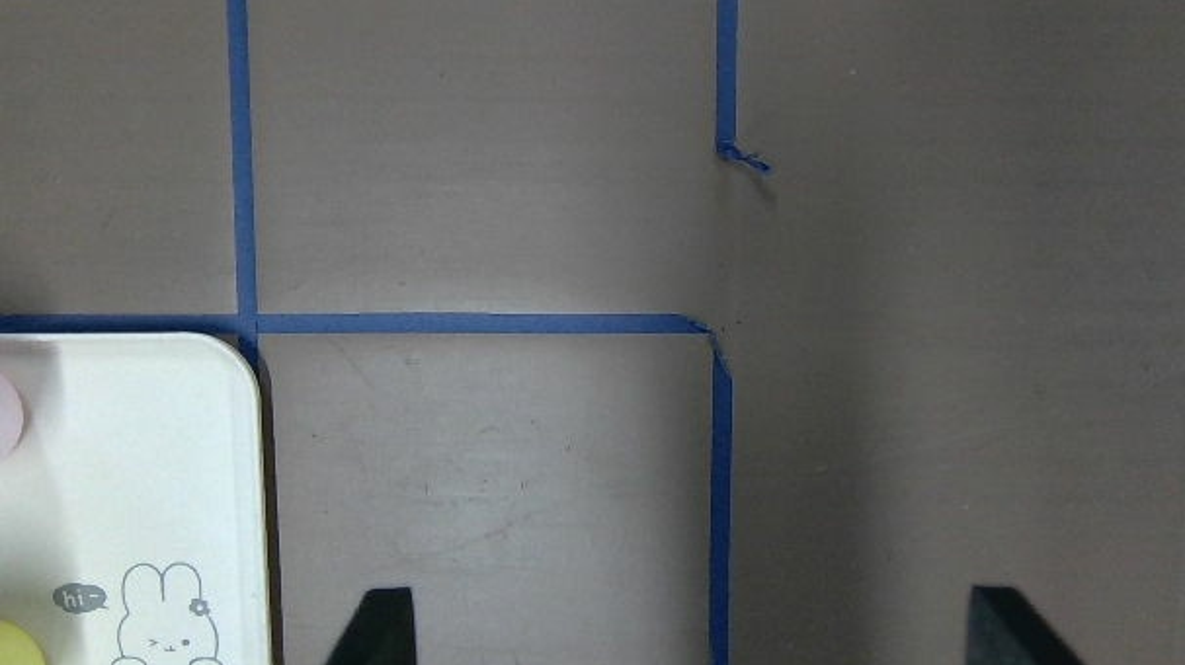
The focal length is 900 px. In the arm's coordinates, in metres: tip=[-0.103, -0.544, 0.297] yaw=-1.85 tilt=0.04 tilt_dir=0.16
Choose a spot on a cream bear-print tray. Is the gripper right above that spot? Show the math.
Cream bear-print tray: pixel (131, 482)
Going straight down, the gripper lands at: (664, 352)
Offset right in the picture ~ -0.274 m
Offset up in the picture ~ -0.066 m
Picture right, in the arm's axes = (cos(yaw), sin(yaw)) = (cos(-1.85), sin(-1.85)) = (-0.276, -0.961)
Picture up, in the arm's axes = (-sin(yaw), cos(yaw)) = (0.961, -0.276)
Move = offset right * picture right + offset up * picture up = -0.274 * (-0.276, -0.961) + (-0.066) * (0.961, -0.276) = (0.012, 0.282) m
New position = tip + move = (-0.103, -0.544) + (0.012, 0.282) = (-0.091, -0.262) m
Length of the move = sqrt(0.012**2 + 0.282**2) = 0.282 m
Lined up (within 0.02 m)? 0.282 >= 0.02, so no
